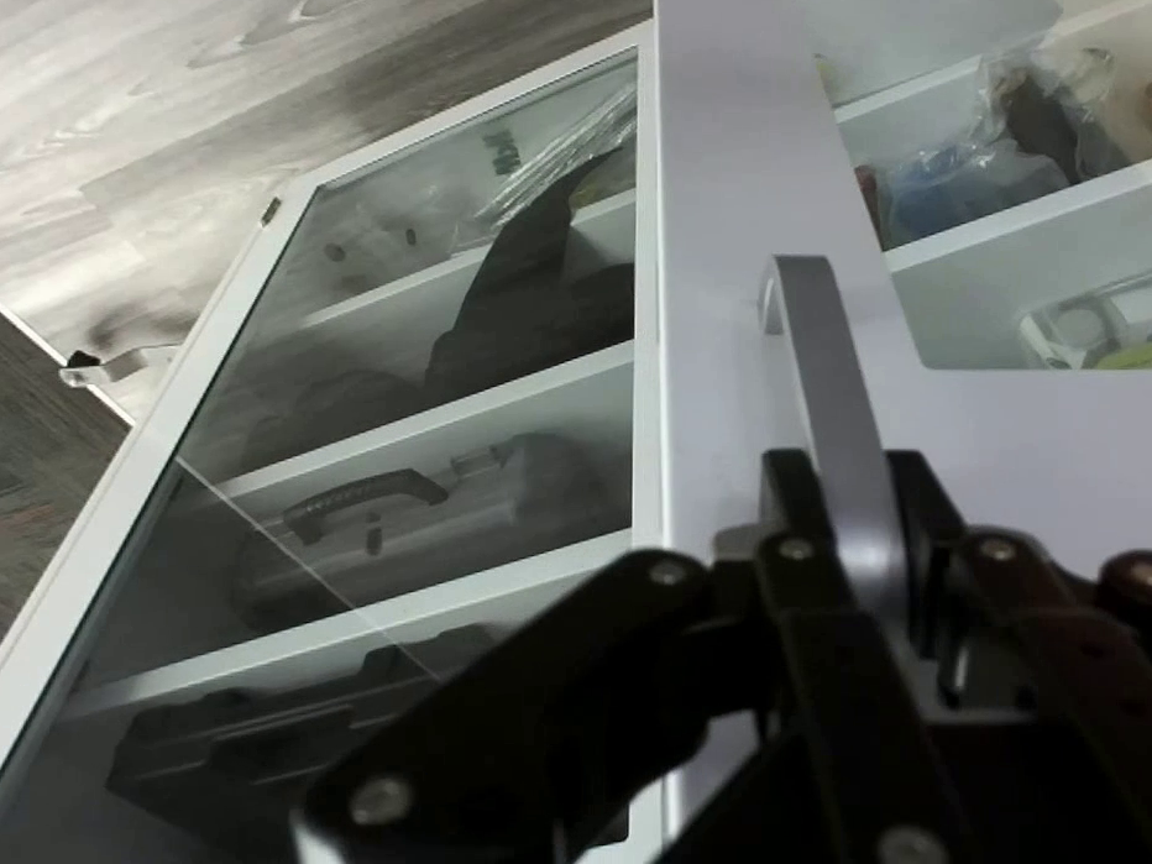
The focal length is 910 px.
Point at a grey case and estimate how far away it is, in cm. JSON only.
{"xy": [399, 532], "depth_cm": 76.6}
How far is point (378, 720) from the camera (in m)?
0.603
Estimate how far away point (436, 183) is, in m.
1.242
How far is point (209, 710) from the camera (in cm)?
66.1
